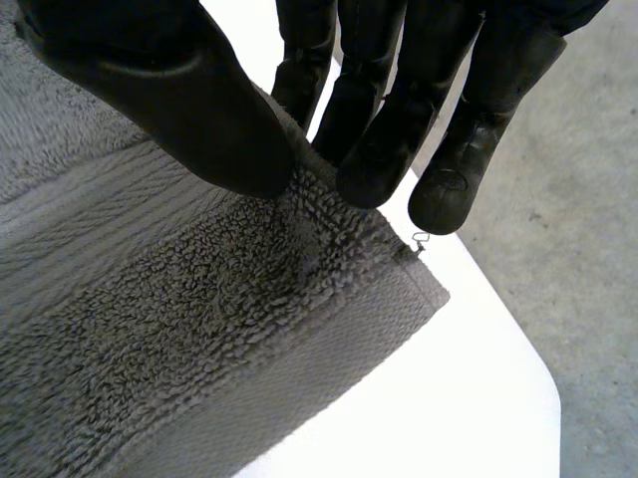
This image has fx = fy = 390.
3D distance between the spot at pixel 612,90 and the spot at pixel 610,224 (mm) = 167
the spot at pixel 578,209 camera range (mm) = 520
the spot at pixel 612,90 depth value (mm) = 473
